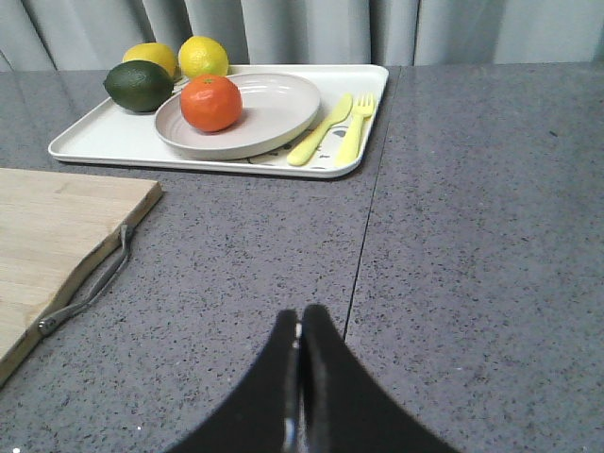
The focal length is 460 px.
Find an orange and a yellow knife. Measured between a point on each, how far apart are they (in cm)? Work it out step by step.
Orange: pixel (210, 98), depth ≈ 52.3 cm
Yellow knife: pixel (300, 155), depth ≈ 48.7 cm
Offset across the image ≈ 12.1 cm
Depth offset = 52.3 - 48.7 = 3.6 cm
Total distance = √(offset across the image² + depth offset²) = √(12.1² + 3.6²) = 12.6 cm
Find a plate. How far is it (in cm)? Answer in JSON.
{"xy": [281, 103], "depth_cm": 59.9}
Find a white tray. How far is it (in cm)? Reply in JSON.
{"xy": [109, 136], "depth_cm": 58.4}
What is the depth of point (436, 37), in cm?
64.3
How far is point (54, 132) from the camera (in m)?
0.617
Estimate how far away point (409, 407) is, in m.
0.271
